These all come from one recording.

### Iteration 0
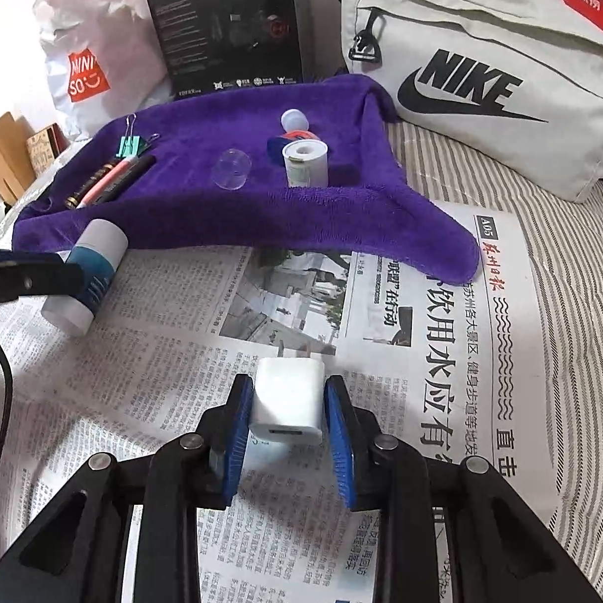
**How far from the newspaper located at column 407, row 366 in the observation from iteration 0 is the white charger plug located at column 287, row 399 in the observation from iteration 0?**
The distance is about 0.06 m.


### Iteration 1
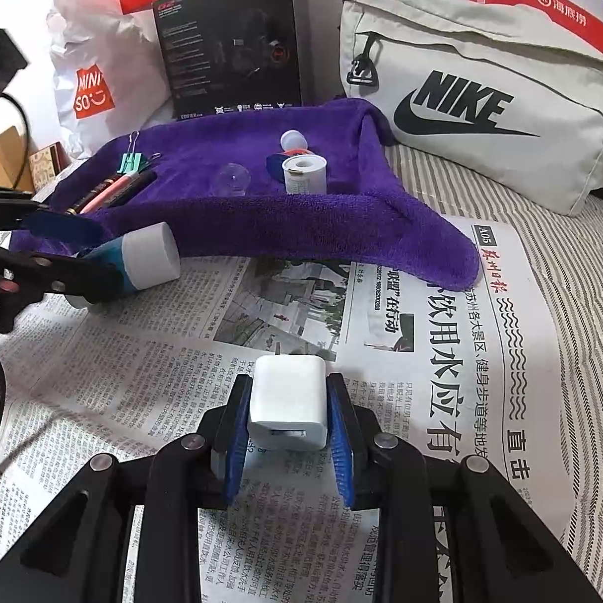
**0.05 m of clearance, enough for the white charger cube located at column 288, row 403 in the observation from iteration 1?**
yep

